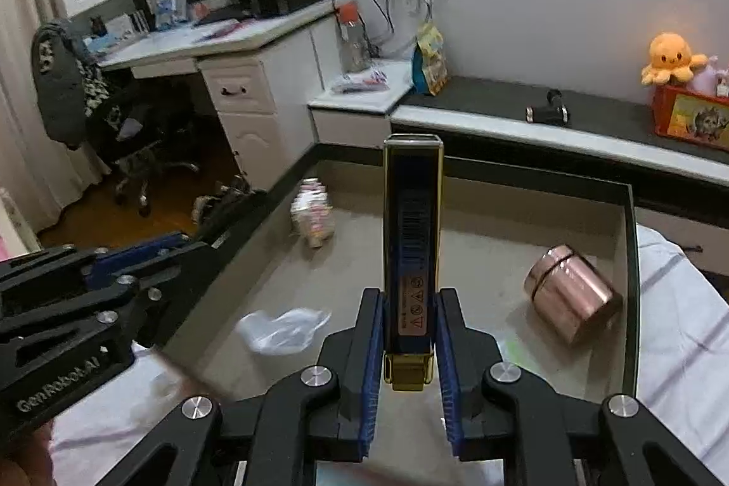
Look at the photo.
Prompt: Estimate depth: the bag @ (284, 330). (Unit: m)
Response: Roughly 0.216m.

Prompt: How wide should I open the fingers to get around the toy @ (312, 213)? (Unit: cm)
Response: roughly 3.5cm

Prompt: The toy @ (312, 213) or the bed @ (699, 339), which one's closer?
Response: Pretty sure it's the bed.

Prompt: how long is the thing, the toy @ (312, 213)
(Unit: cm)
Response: It's 5.9cm long.

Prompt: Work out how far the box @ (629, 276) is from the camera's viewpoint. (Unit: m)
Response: Its depth is about 0.215m.

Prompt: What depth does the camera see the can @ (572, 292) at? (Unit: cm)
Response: Around 21.5cm.

